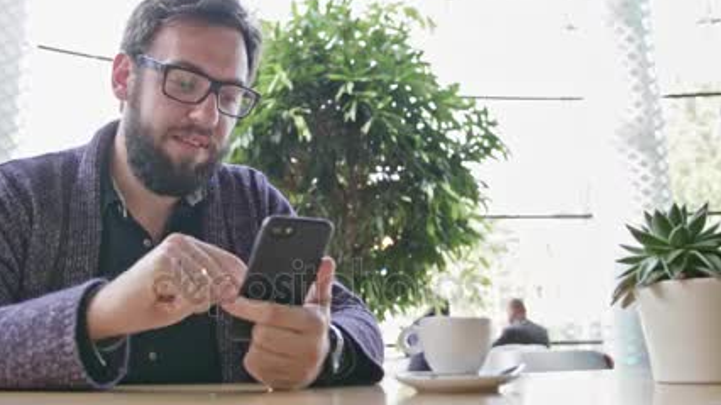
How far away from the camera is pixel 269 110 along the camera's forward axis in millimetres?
2798

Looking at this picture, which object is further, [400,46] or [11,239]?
[400,46]

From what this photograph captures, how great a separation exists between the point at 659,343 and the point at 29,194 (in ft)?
3.50

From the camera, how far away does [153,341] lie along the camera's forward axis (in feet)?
4.67

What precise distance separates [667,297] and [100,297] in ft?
2.51

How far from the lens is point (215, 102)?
1.44 m

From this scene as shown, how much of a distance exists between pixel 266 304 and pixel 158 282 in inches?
6.6

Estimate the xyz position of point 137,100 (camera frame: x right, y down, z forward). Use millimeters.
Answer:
(-461, -210, 1525)

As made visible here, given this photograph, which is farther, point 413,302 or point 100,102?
point 100,102

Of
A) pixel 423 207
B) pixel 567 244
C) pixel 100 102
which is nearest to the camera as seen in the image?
pixel 423 207

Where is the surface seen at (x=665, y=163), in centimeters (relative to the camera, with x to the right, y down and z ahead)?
(259, -33, 654)

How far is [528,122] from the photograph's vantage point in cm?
713

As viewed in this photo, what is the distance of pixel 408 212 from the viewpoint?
2.84 m

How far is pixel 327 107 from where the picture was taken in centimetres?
287

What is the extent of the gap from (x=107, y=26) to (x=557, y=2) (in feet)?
14.2

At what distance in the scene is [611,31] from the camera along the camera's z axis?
6628 millimetres

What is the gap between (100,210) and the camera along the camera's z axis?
1366 mm

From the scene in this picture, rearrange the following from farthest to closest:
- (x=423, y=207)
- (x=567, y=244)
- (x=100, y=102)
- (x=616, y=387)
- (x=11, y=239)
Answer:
(x=567, y=244) > (x=100, y=102) > (x=423, y=207) > (x=11, y=239) > (x=616, y=387)

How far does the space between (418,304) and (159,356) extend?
1.77 m

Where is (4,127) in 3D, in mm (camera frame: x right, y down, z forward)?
(-2113, -441, 4329)

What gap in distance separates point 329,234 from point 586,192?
6269 mm

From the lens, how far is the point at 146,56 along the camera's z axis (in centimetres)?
144

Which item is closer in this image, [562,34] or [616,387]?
[616,387]
